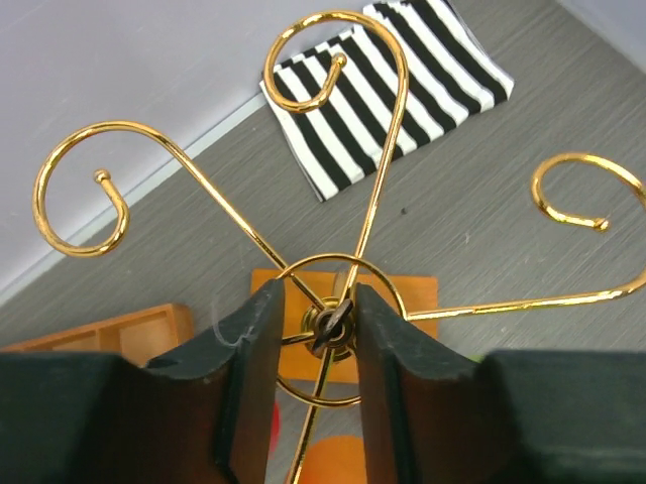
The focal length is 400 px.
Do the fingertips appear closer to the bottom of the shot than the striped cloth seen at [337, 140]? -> Yes
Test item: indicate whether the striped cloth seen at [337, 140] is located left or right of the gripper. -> Right
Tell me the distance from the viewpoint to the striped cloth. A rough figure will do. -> Approx. 504 millimetres
